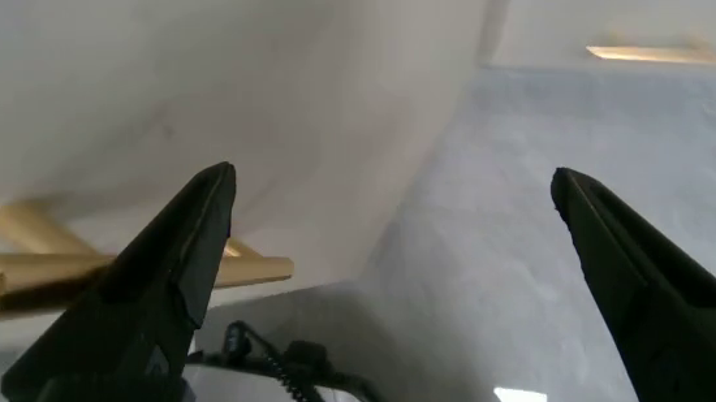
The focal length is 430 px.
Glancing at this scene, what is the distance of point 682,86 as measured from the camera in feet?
2.43

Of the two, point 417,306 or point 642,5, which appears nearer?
point 642,5

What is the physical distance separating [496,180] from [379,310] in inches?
12.52

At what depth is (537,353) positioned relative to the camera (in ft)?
2.34

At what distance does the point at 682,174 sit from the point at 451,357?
1.662 ft

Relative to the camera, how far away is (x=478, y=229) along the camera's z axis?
765 mm

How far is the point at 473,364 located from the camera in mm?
729

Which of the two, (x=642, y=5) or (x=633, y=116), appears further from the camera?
(x=633, y=116)

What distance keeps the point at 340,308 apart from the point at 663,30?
65.1 centimetres

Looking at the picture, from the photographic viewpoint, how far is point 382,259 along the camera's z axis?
78.9 cm

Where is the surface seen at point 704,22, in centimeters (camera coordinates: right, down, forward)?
(43.5, -22.3, 51.5)

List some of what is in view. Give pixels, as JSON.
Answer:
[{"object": "door", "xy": [212, 86]}, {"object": "handle", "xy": [52, 275]}]

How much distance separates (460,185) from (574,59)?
0.28 m

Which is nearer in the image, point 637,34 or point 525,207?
point 637,34

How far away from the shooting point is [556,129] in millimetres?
769

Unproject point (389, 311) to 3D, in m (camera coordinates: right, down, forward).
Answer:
(0.057, 0.197, 0.770)

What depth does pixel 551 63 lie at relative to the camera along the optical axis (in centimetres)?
65.3

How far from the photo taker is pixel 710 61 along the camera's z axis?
592mm
